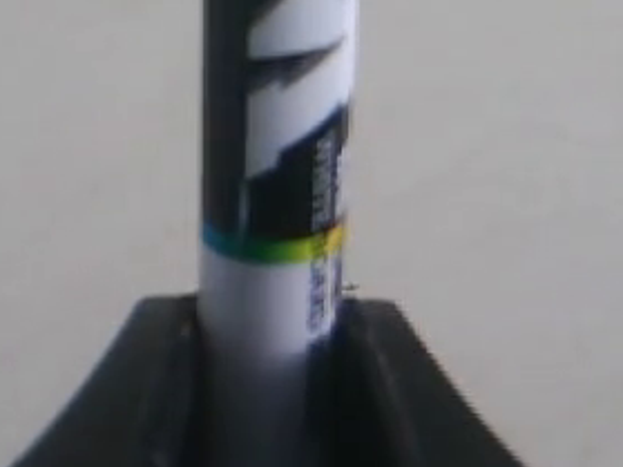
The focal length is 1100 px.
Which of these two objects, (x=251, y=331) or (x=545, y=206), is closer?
(x=251, y=331)

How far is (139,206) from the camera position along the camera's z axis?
0.881 ft

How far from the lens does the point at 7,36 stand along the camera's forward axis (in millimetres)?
268

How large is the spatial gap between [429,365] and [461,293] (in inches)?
6.88

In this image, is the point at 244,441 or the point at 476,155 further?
the point at 476,155

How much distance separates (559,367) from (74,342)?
4.61 inches

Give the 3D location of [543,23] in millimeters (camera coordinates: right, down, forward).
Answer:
(61, -55, 287)

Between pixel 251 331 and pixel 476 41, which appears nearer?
pixel 251 331

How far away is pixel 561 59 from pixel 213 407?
20.4cm

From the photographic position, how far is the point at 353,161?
27.6 cm

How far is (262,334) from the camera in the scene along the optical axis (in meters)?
0.102

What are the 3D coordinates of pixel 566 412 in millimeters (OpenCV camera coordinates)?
(61, 42, 277)

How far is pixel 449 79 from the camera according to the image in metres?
0.282

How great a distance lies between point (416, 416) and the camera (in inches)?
3.68

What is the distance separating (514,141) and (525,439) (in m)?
0.072

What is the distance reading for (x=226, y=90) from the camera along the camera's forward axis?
0.094 meters

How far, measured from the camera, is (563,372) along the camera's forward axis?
27.8cm

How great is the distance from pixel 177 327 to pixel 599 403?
192mm

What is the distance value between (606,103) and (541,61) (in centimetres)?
2.0

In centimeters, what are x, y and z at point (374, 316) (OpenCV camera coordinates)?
(0.6, 0.8, 11.3)

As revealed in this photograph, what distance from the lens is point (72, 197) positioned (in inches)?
10.49
